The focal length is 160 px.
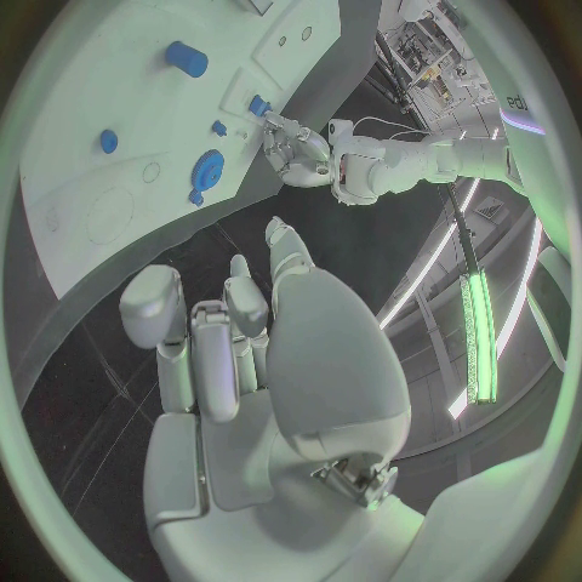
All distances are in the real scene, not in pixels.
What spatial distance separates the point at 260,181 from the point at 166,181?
0.376 m

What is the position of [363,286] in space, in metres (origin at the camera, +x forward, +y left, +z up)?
(1.125, -0.573, 0.022)

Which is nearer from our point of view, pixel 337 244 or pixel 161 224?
pixel 161 224

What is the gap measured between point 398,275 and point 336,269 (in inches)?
19.79

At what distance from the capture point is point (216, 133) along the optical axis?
18.7cm

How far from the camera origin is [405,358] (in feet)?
7.153

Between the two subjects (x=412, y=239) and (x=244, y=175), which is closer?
(x=244, y=175)

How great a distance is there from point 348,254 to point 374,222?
0.801ft

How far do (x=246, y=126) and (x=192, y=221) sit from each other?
18.8 cm

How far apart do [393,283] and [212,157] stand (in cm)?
129.1

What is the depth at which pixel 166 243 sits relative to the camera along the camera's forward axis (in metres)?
0.266

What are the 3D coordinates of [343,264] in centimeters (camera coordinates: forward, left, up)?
(108.1, -40.3, 14.1)

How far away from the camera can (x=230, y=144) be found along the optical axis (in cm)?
23.4

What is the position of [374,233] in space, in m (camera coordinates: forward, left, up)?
(0.973, -0.592, 0.304)

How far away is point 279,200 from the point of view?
957 millimetres

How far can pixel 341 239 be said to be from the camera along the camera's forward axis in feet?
3.324

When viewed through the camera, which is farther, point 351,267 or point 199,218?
point 351,267

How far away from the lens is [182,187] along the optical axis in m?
0.207

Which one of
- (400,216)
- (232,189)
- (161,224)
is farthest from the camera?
(400,216)

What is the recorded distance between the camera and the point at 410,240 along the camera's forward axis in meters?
0.952

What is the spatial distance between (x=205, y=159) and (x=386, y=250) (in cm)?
115.1

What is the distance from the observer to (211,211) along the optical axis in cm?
35.6

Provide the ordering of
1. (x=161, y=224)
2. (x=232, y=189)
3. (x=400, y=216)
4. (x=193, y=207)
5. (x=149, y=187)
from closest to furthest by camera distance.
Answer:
(x=149, y=187)
(x=161, y=224)
(x=193, y=207)
(x=232, y=189)
(x=400, y=216)
